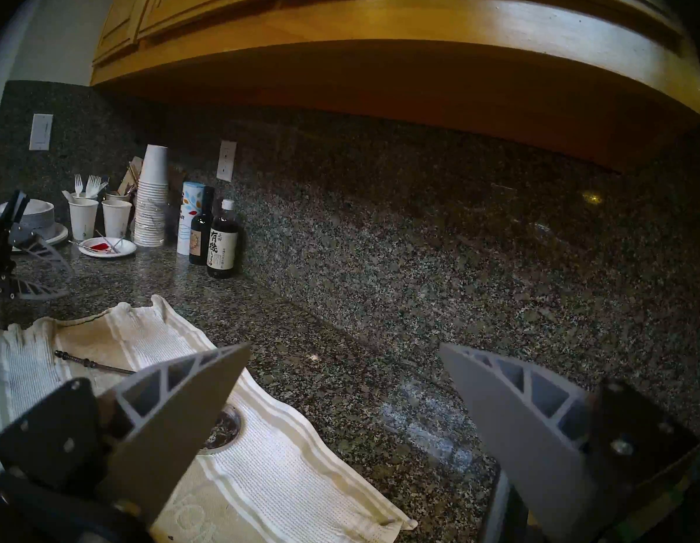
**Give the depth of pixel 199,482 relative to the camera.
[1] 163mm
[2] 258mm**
2

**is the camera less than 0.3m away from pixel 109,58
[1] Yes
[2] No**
2

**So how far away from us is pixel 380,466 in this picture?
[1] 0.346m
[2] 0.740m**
1

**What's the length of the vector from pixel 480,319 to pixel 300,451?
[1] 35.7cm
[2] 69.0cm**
1

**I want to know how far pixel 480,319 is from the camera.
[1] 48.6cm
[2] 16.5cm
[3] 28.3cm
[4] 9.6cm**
1

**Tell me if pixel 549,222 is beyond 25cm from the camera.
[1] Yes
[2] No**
1

